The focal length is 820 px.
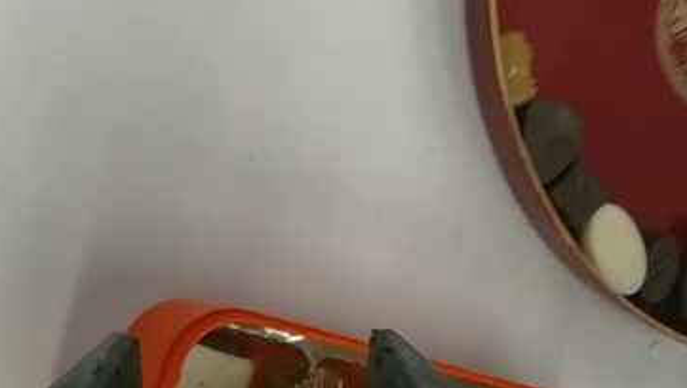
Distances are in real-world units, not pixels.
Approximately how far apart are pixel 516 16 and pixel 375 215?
0.109m

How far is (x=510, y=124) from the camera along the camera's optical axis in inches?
13.07

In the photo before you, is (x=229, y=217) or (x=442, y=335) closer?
(x=229, y=217)

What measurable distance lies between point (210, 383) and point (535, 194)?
15.4cm

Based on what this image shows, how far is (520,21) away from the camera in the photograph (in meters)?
0.363

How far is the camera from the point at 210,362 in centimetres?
26.8

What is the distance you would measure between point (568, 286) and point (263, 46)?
17.3 cm

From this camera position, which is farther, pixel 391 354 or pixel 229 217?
pixel 229 217

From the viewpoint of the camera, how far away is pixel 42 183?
26.7 centimetres

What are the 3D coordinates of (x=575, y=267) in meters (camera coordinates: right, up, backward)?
(0.099, -0.032, -0.363)

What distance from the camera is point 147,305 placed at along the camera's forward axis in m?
0.282

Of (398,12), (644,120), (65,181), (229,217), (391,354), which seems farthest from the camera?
(644,120)

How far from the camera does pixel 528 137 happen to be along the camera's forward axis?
341 mm

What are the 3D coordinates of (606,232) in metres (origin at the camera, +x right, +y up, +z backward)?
(0.110, -0.017, -0.361)

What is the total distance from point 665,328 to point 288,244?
0.172m

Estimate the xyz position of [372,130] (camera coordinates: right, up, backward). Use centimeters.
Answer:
(1.0, 2.5, -33.1)

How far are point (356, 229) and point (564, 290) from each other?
4.26 inches

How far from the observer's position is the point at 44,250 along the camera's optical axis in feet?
0.874

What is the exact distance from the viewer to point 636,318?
1.290 feet

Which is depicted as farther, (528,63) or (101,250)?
(528,63)

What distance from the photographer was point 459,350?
34.4 centimetres

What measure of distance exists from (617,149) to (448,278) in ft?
0.347

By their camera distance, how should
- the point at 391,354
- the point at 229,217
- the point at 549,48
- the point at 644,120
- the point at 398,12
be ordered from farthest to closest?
1. the point at 644,120
2. the point at 549,48
3. the point at 398,12
4. the point at 229,217
5. the point at 391,354
